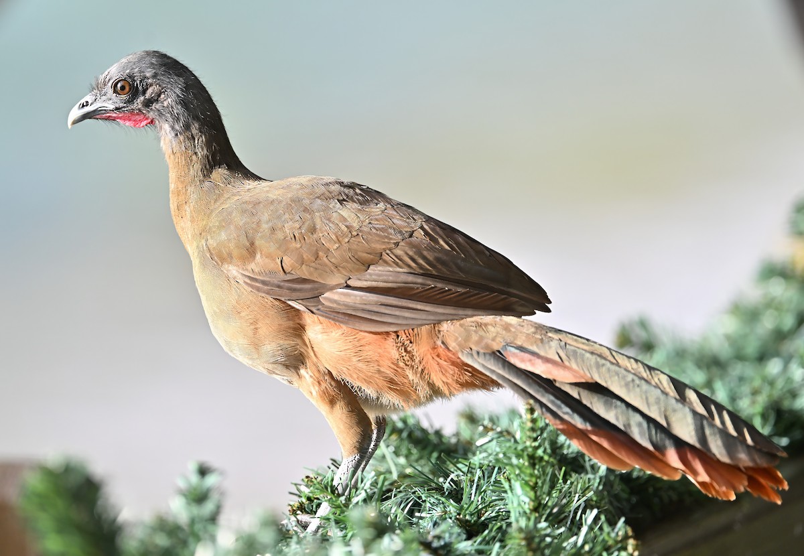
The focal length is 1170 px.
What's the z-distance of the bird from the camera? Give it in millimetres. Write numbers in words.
Seven hundred two millimetres.

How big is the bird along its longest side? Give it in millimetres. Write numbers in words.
Five hundred millimetres.

